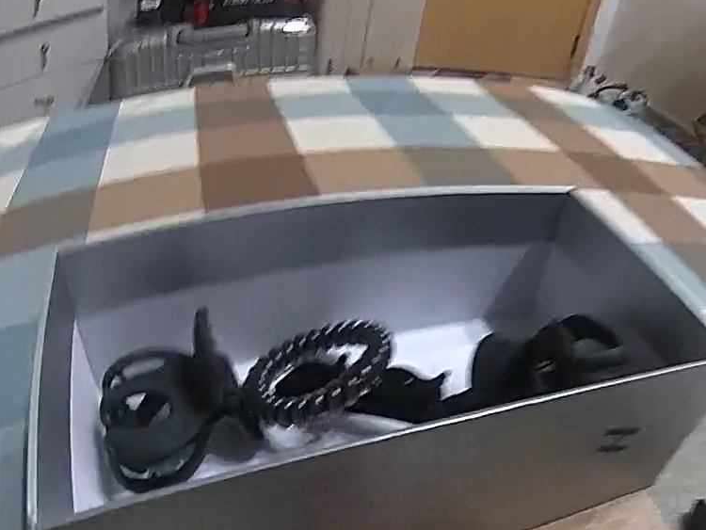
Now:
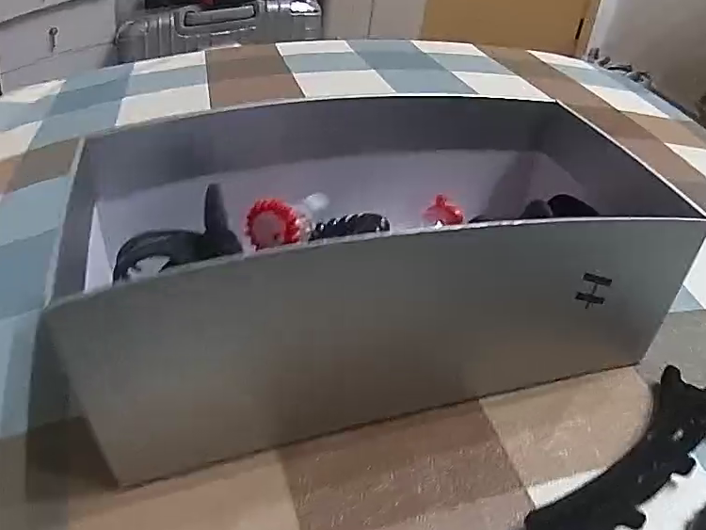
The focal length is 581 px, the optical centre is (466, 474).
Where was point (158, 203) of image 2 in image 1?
[145, 318]
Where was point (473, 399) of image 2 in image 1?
out of view
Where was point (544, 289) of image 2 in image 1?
[565, 450]
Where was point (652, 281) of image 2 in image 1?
[675, 419]
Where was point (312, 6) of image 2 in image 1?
[307, 25]
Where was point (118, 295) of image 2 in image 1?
[115, 514]
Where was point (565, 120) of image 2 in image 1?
[580, 215]
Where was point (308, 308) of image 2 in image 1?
[317, 504]
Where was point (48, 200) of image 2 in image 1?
[30, 277]
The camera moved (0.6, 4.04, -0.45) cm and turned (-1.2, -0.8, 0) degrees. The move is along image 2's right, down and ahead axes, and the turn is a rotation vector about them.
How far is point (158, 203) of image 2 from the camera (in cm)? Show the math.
Same point in image 1: (145, 318)
Lens distortion: too large to triangulate
Estimated depth ≈ 16.2 cm
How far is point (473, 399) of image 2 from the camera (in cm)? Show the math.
Same point in image 1: out of view, so can't triangulate
Estimated depth ≈ 17.9 cm
